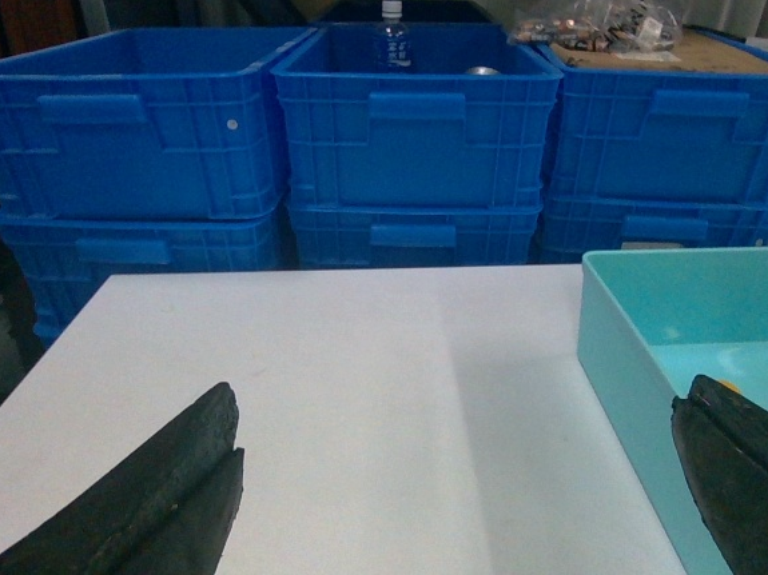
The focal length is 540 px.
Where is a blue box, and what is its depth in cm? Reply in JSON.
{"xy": [432, 138], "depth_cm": 60.8}
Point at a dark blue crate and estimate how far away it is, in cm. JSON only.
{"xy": [345, 238], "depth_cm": 67.4}
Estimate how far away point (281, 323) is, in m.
0.541
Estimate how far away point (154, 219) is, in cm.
60.9
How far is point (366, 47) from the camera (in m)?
0.910
